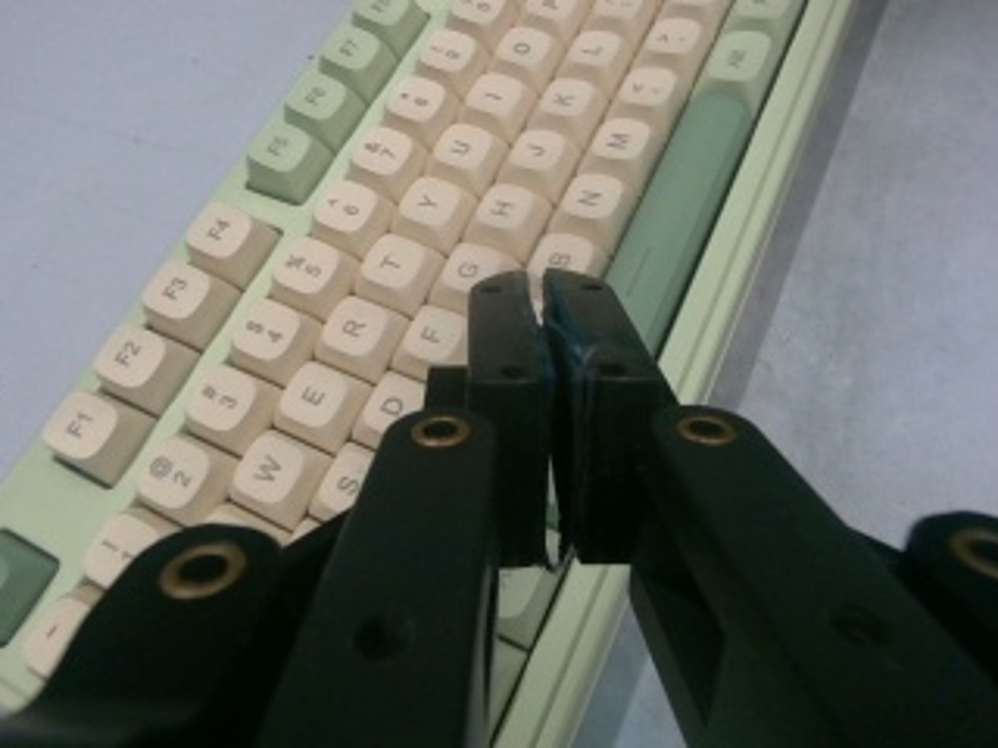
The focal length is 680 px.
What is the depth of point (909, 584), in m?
0.062
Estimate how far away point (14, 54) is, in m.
0.295
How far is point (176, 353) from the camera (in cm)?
16.1
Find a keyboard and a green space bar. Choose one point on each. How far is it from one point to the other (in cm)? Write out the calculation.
Keyboard: at (500, 135), depth ≈ 18.0 cm
Green space bar: at (665, 235), depth ≈ 15.6 cm
Difference across the image ≈ 4.9 cm
Depth difference = 18.0 − 15.6 = 2.4 cm
Distance = √(difference across the image² + depth difference²) = √(4.9² + 2.4²) = 5.5 cm
